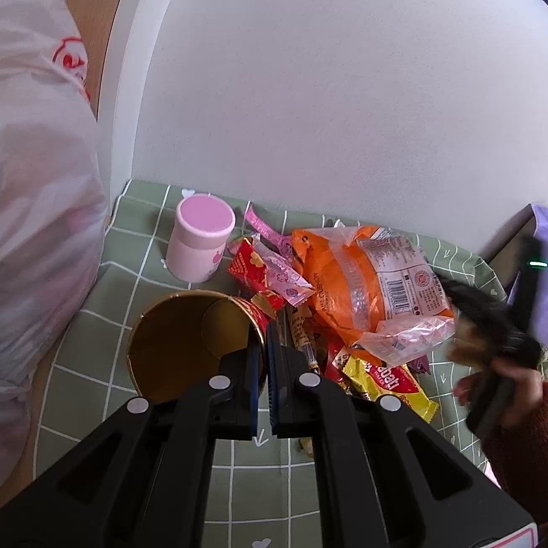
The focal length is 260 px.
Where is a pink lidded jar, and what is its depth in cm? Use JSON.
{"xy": [199, 240], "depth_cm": 19.6}
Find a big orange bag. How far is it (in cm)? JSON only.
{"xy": [363, 291], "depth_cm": 19.3}
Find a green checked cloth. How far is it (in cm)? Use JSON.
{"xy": [135, 269], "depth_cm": 21.7}
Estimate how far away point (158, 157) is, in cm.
25.1
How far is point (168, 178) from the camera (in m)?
0.27
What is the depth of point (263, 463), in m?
0.16
